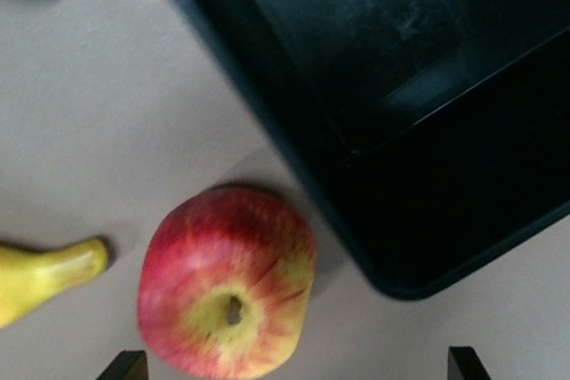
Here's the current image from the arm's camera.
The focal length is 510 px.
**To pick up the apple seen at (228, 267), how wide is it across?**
5.9 cm.

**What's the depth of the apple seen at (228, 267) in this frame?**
17.3 cm.

